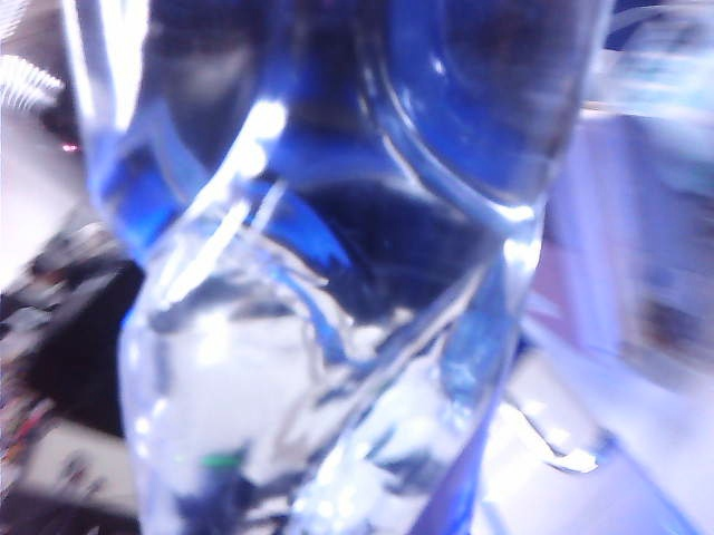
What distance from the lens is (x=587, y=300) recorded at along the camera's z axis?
0.440 meters

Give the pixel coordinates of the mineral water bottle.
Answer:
(335, 336)

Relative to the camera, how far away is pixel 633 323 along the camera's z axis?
0.442 meters

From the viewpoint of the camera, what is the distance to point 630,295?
1.401ft

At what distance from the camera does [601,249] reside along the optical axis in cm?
40.9

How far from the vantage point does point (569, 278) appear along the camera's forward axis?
17.00 inches
